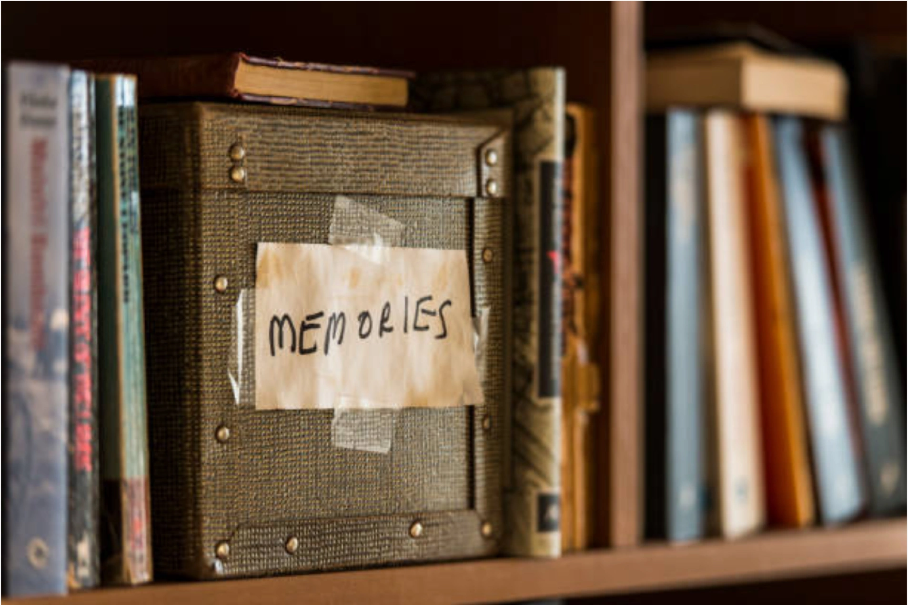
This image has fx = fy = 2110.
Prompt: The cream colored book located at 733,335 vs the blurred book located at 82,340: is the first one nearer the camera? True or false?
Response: false

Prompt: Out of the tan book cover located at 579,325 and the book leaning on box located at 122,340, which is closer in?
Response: the book leaning on box

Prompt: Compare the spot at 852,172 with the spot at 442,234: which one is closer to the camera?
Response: the spot at 442,234

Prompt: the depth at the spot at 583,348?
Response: 92.6 cm

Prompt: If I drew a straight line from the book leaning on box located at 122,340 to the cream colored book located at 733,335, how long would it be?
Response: 31.1 cm

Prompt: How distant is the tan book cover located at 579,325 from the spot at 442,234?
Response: 9.1 cm

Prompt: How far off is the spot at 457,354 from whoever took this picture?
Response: 87.1 cm

